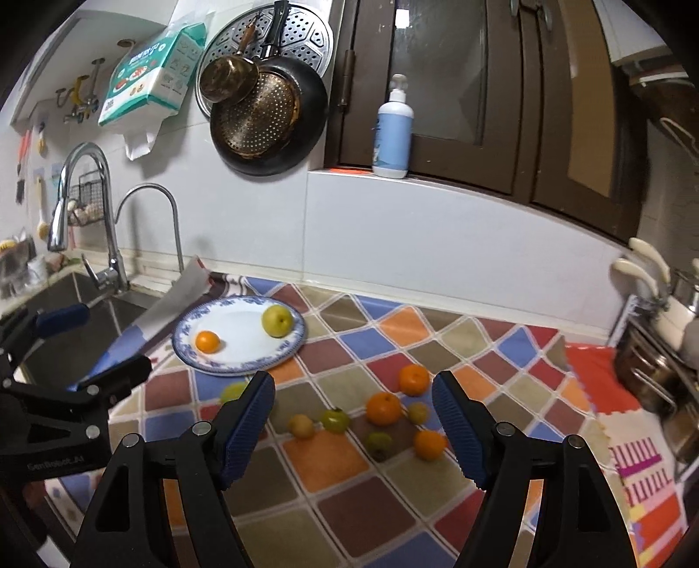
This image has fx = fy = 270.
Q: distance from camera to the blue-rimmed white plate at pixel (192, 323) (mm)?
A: That's 398 millimeters.
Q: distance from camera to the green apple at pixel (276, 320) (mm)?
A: That's 391 millimeters.
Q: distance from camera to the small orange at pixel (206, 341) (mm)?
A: That's 340 millimeters.
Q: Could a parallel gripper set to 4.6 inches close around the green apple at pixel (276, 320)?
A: Yes
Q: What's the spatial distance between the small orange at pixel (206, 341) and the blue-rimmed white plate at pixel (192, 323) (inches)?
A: Close to 3.5 inches.
